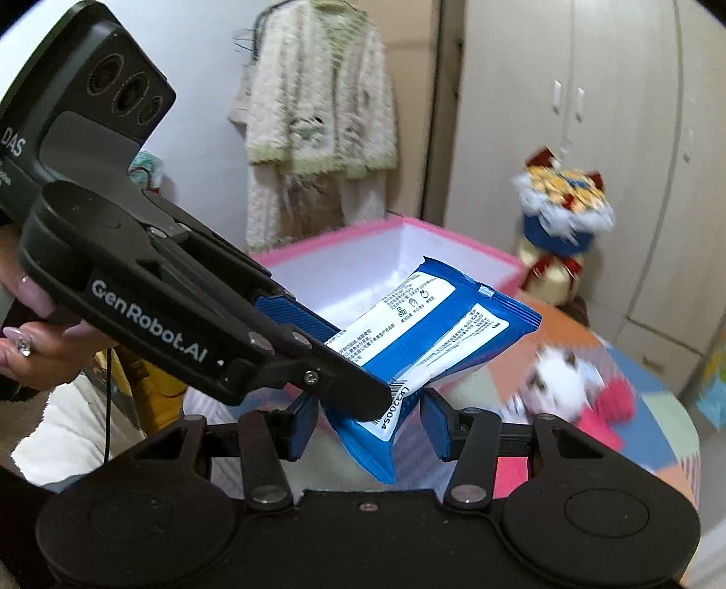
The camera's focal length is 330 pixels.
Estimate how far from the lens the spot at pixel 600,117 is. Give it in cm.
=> about 66.0 cm
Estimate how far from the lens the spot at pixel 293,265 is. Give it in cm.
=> about 38.6 cm
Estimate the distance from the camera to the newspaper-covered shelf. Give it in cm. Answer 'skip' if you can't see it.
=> skip
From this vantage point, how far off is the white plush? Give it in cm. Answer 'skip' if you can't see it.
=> about 28.2 cm
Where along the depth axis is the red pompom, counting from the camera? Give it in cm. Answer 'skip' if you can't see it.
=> about 30.8 cm
